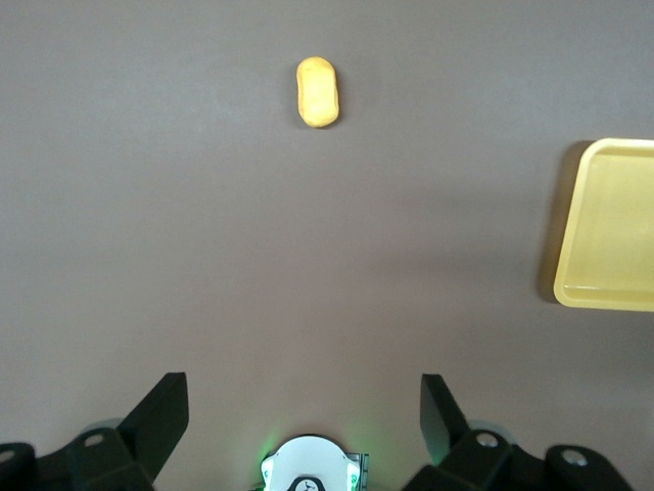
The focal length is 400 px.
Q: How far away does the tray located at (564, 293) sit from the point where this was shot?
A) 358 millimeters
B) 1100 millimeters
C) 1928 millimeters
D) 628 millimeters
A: D
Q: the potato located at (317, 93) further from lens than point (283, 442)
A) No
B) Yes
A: A
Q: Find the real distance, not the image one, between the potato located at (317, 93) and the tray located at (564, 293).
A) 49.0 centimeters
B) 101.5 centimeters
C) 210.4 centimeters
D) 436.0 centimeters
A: A
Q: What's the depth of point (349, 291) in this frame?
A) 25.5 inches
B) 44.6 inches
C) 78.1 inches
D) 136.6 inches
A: A
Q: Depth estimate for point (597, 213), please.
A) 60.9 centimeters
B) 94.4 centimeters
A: A
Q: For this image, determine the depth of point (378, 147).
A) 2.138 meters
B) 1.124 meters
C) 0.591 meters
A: C
